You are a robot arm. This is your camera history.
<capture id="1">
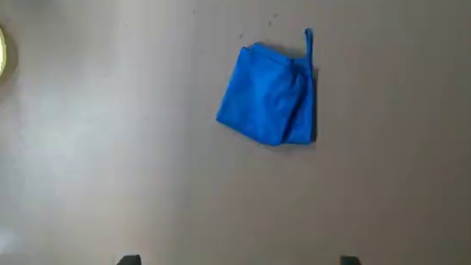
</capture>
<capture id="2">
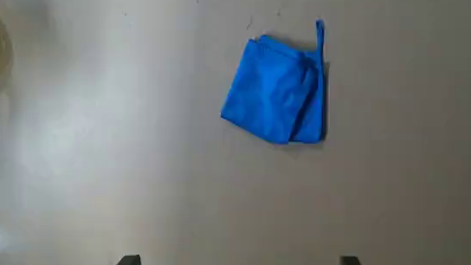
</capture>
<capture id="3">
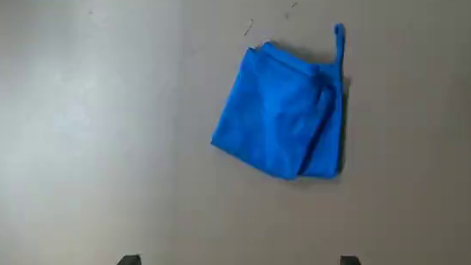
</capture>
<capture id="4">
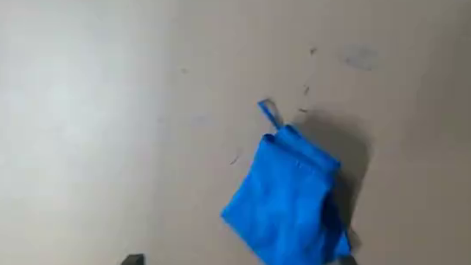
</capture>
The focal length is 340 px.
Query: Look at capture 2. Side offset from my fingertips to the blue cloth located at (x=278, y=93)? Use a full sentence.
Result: The left-right offset of the blue cloth located at (x=278, y=93) with respect to the end effector is 3.3 centimetres right.
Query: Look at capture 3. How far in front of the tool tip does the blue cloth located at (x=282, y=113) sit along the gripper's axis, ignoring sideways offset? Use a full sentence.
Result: The fingertips would draw level with the blue cloth located at (x=282, y=113) after a forward move of 25.7 centimetres.
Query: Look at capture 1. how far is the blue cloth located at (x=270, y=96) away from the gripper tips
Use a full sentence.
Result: The separation between the fingertips and the blue cloth located at (x=270, y=96) measures 41.2 centimetres.
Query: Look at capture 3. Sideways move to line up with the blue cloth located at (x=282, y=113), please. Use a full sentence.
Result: Compared with the fingertips, the blue cloth located at (x=282, y=113) sits off to the side by 3.3 centimetres right.
